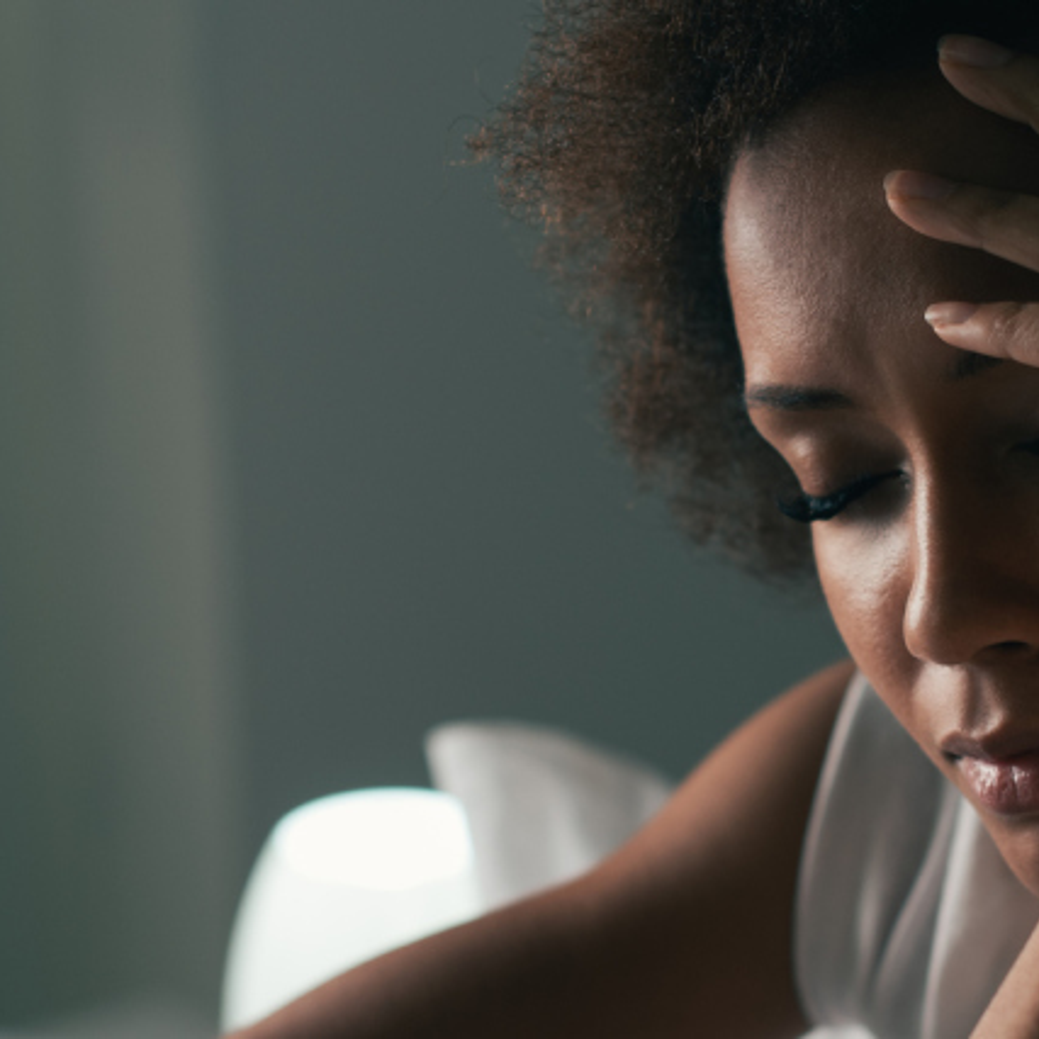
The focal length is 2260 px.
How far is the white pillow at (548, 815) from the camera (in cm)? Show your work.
Opposite edges: (472, 863), (671, 787)
True size: about 14.7 cm
Size in the image = sqrt((671 - 472)^2 + (863 - 787)^2) = 213 px
Depth = focal length * true size / size in the image = 2260 * 14.7 / 213 = 156.0 cm
